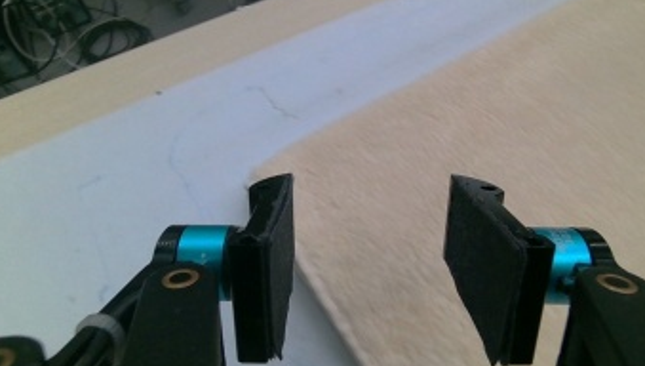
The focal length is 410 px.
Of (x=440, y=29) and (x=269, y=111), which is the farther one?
(x=440, y=29)

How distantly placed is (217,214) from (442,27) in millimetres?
206

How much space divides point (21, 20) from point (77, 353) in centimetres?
150.8

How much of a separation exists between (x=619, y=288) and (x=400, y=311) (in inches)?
5.02

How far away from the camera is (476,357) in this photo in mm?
174

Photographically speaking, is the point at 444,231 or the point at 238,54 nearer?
the point at 444,231

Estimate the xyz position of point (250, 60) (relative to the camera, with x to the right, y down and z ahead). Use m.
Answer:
(-0.050, -0.084, 0.286)

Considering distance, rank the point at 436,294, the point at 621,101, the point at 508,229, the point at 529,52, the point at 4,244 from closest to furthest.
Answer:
the point at 508,229 < the point at 436,294 < the point at 4,244 < the point at 621,101 < the point at 529,52

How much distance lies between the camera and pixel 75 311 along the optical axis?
194mm

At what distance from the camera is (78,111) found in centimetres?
27.3

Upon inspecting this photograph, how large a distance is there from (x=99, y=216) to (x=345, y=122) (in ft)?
0.48

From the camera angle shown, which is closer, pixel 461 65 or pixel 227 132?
pixel 227 132

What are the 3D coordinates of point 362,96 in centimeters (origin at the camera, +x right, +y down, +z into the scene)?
(2.5, -5.5, 26.1)

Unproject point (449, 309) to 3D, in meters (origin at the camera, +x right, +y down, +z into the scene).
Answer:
(0.058, 0.058, 0.185)

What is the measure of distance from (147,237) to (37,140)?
113 millimetres

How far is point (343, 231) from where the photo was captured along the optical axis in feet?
0.69

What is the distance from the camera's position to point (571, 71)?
0.27 m

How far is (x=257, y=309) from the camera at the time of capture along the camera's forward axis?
7.9cm

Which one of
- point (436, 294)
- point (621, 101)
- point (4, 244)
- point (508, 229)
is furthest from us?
point (621, 101)

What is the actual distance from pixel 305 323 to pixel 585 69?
0.790ft

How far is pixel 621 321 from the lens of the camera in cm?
5.9

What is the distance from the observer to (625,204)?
0.689 ft

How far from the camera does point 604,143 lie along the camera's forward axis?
232 mm
